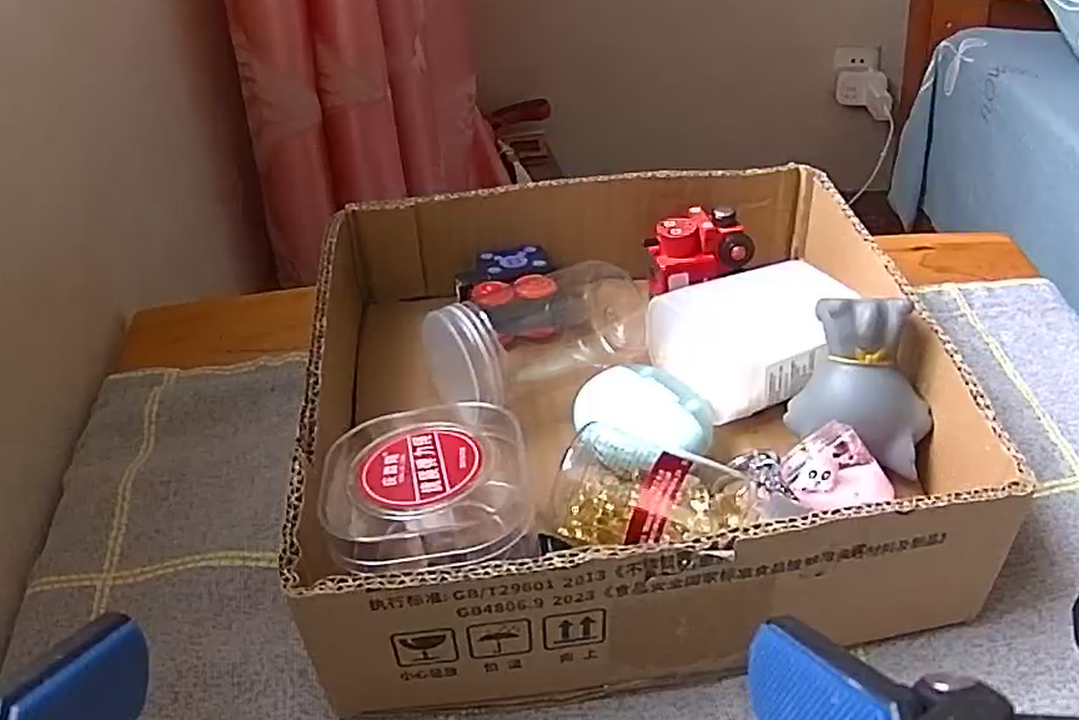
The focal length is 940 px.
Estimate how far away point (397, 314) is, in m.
0.49
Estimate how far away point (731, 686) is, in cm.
31.8
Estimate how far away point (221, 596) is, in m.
0.37
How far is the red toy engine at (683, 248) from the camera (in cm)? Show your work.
Physical size ≈ 5.0 cm
Endpoints: (650, 259), (746, 229)
Apparent size = sqrt((746 - 650)^2 + (259 - 229)^2) = 101 px
Depth = focal length * physical size / apparent size = 940 * 5.0 / 101 = 46.5 cm
